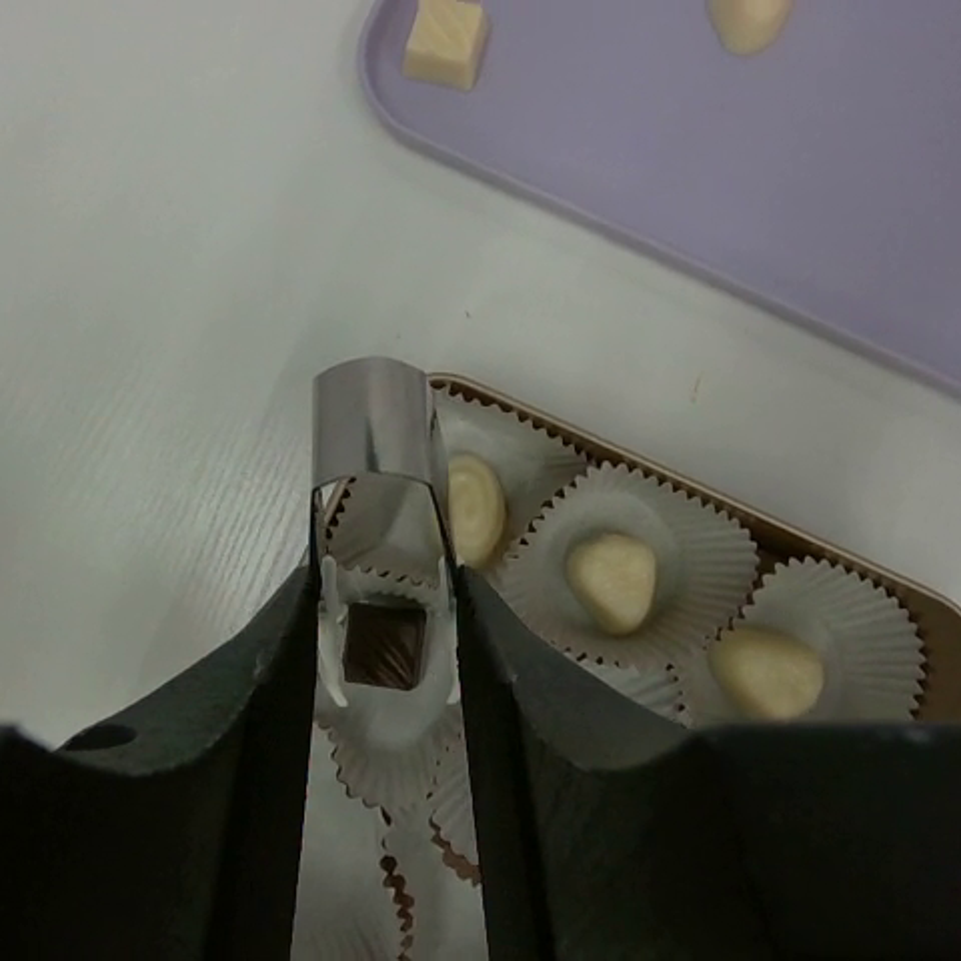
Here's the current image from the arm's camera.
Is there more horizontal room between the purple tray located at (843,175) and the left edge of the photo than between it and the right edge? yes
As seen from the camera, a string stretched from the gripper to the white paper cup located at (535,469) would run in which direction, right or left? right
